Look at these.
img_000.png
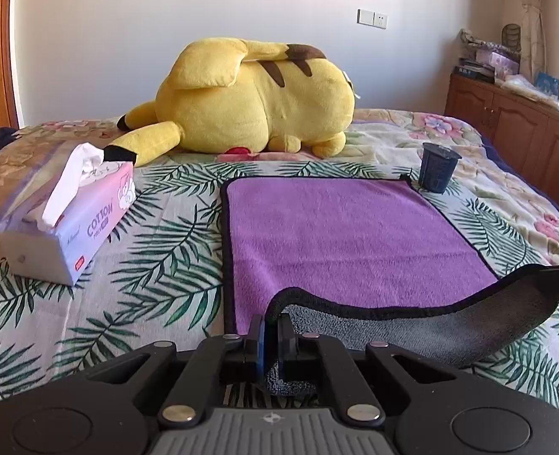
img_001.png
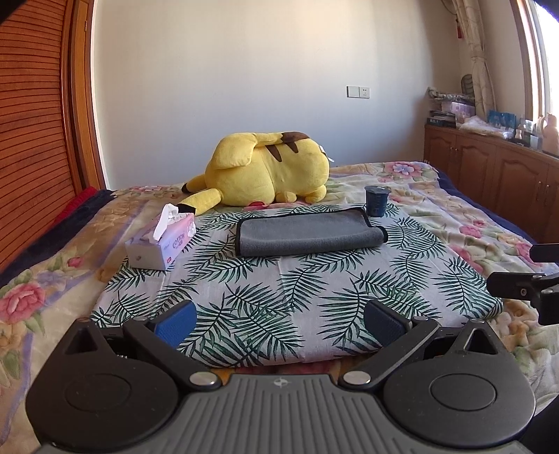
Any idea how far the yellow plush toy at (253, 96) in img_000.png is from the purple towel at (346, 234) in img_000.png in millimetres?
342 millimeters
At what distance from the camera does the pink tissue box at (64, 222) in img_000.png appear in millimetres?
213 millimeters
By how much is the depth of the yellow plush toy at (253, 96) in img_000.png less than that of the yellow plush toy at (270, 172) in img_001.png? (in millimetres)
234 millimeters
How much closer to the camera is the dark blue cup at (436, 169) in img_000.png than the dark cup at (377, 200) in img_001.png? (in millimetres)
168 millimeters
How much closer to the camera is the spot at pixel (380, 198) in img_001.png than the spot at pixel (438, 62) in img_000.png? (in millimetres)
909 millimeters
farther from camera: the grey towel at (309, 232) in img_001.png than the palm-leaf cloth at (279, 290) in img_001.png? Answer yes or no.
Yes
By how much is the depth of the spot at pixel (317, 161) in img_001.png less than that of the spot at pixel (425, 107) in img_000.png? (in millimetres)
903 millimeters
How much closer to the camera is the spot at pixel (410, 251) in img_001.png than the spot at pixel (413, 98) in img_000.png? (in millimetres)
1157 millimeters
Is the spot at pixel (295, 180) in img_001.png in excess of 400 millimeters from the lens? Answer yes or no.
Yes
